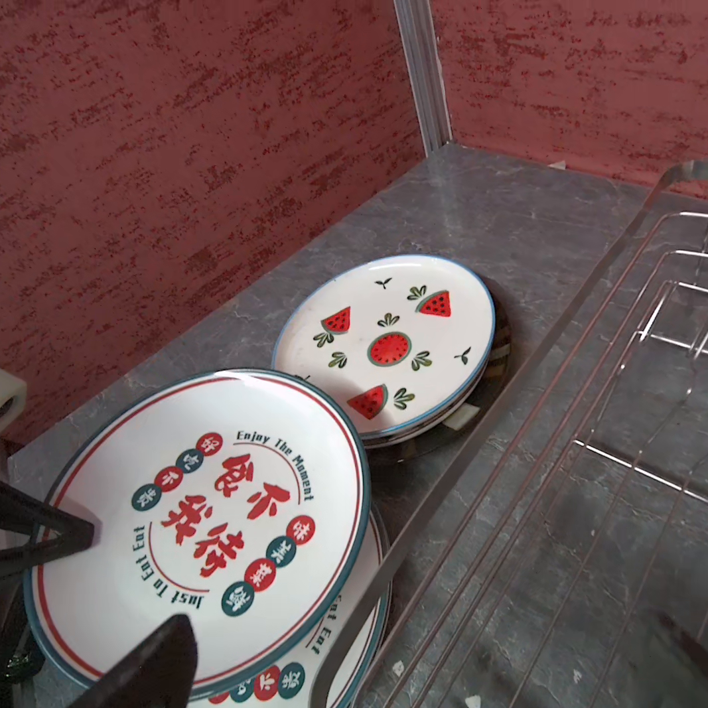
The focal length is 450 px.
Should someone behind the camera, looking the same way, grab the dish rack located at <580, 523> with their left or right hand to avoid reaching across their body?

Right.

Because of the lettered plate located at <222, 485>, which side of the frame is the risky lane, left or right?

Left.

